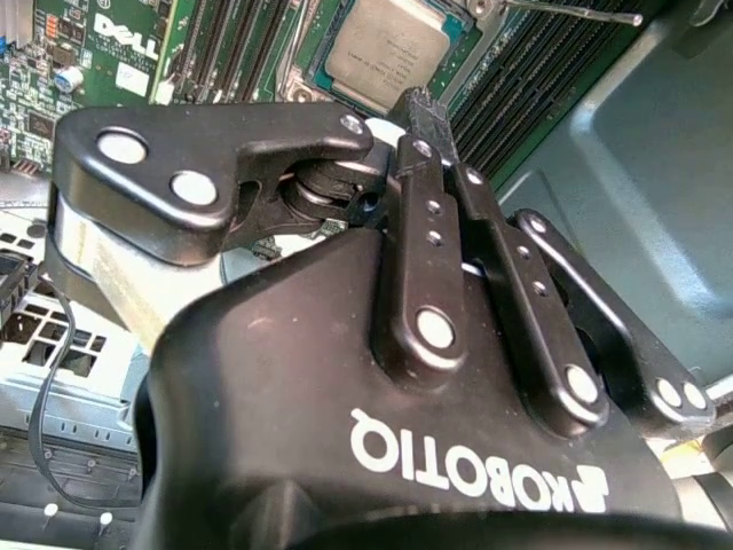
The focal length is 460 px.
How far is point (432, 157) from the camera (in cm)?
10.8
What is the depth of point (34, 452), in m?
0.227
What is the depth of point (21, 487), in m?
0.266
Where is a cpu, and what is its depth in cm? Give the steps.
Pixel: (384, 49)
Edge pixels: (343, 23), (432, 76)
Apparent size = √((432 − 343)² + (76 − 23)²) = 104 px
Actual size ≈ 4.3 cm
Distance = focal length × actual size / apparent size = 460 × 4.3 / 104 = 19.0 cm
